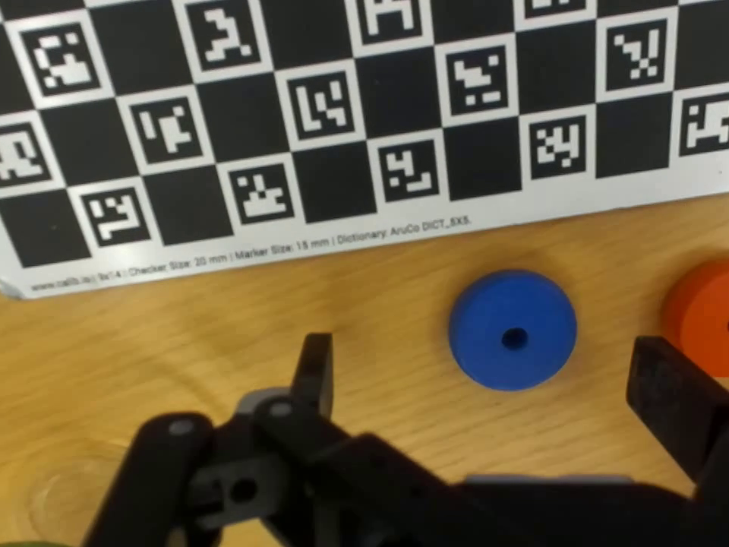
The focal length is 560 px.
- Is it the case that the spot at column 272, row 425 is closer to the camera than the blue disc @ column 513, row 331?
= Yes
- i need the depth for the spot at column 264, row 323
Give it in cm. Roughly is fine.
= 17
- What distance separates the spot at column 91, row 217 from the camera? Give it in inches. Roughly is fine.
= 6
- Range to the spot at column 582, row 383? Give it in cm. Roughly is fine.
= 18
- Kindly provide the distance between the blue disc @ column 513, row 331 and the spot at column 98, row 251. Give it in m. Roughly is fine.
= 0.12
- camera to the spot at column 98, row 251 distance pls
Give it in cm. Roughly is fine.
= 16
